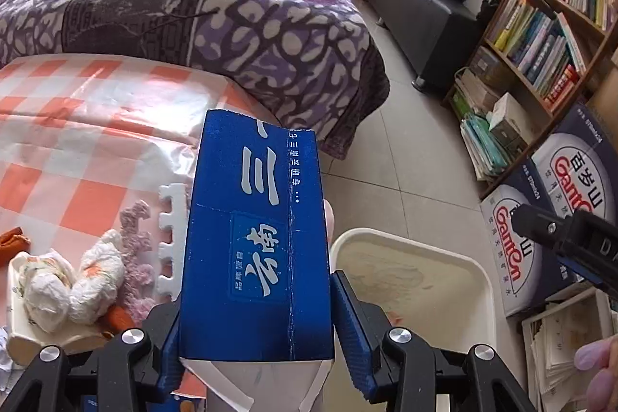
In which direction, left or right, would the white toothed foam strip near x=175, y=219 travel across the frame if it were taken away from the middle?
Left.
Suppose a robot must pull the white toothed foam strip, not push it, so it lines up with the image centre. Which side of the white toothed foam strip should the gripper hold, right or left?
Right.
